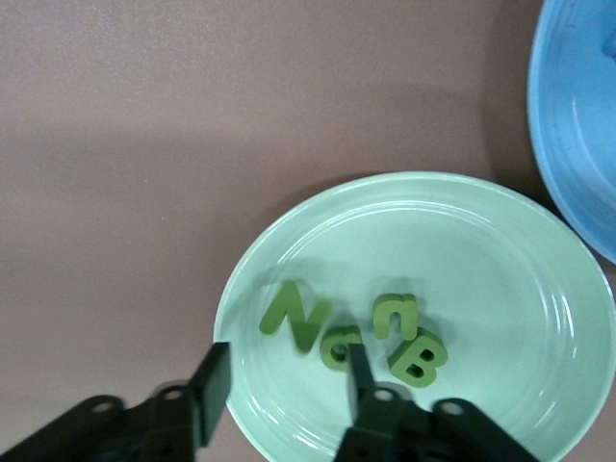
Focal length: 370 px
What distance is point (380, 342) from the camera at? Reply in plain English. 20.8 cm or so.
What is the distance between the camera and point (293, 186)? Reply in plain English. The depth is 19.4 cm.
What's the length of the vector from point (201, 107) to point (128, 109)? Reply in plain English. That's roughly 3.9 cm.
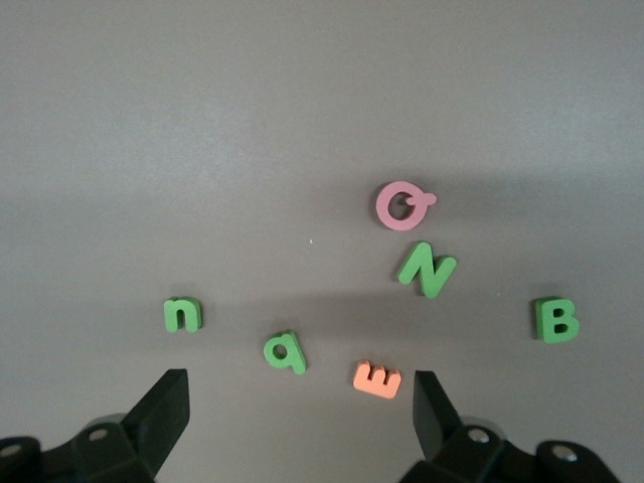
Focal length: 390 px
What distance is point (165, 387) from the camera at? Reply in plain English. 13.3 cm or so.
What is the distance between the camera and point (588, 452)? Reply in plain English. The depth is 9.7 cm.
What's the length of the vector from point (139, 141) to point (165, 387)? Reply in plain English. That's roughly 18.8 cm.
